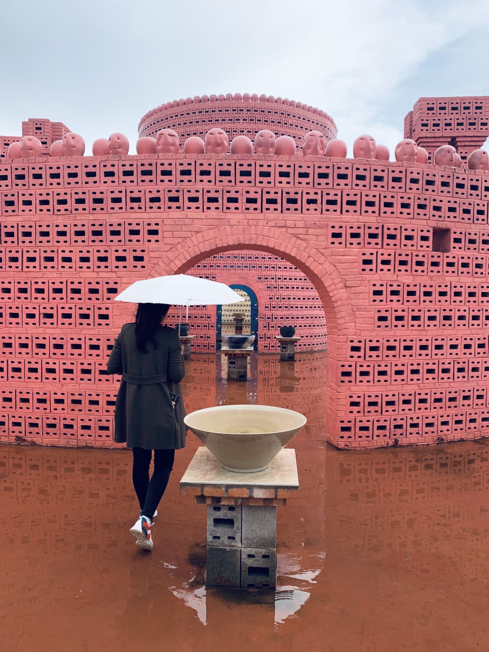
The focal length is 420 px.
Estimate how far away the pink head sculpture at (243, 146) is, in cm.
597.3
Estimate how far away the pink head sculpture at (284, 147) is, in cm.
605.1
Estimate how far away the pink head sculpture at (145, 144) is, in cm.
599.2
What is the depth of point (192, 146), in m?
5.953
